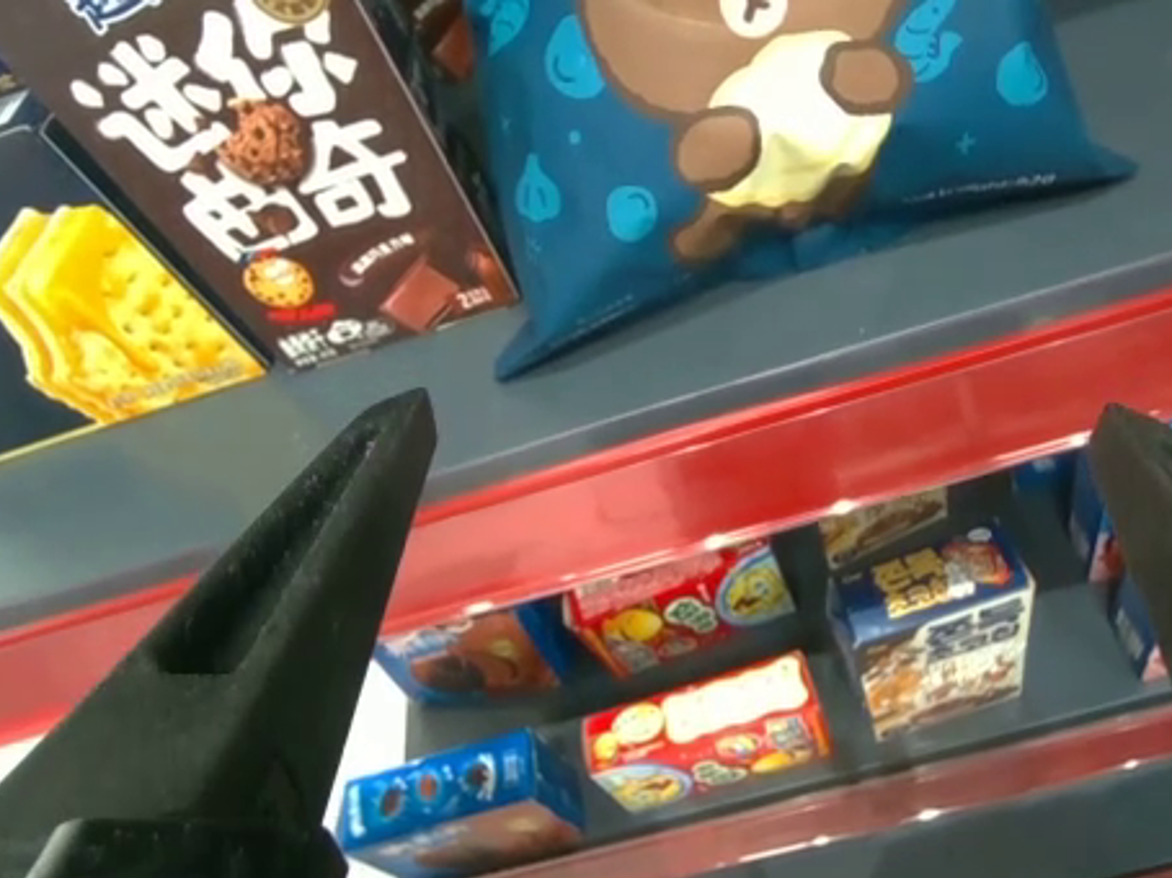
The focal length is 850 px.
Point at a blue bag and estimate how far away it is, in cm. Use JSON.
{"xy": [770, 104], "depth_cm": 21.4}
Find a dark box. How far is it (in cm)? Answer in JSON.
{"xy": [256, 156], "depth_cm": 23.5}
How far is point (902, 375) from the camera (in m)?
0.241
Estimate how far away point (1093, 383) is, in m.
0.245
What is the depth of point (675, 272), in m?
0.243
